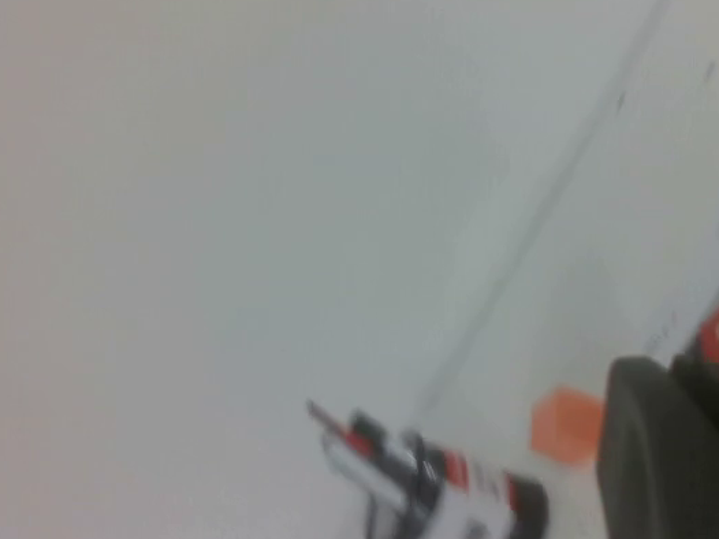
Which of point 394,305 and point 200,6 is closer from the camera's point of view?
point 200,6

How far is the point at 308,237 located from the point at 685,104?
351mm

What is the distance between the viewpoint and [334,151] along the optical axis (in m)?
0.765

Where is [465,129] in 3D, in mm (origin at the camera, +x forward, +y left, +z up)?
(771, -98, 131)

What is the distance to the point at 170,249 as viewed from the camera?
2.552 feet

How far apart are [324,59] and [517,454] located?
378mm

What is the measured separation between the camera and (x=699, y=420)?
9.6 centimetres

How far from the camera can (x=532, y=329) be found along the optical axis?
0.754 m

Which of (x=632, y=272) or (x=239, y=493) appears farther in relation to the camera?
(x=239, y=493)

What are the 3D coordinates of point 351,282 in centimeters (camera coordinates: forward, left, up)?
(82.0, 0.7, -1.3)

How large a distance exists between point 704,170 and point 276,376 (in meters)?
0.459

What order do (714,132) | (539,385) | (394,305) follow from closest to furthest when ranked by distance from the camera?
(714,132) → (539,385) → (394,305)

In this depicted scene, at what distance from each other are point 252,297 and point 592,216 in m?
0.329

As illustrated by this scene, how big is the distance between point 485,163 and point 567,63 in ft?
0.374

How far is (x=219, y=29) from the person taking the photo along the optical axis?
70.8 centimetres

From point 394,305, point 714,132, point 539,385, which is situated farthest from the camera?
point 394,305

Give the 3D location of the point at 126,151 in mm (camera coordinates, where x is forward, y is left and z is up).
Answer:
(735, 207, 105)

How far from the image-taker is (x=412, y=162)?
77.7 cm

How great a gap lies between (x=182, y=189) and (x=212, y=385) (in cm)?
20.8

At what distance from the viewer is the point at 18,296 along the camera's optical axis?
764 millimetres

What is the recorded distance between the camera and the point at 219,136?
0.744m

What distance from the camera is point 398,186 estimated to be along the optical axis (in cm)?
78.6

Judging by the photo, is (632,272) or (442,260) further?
(442,260)
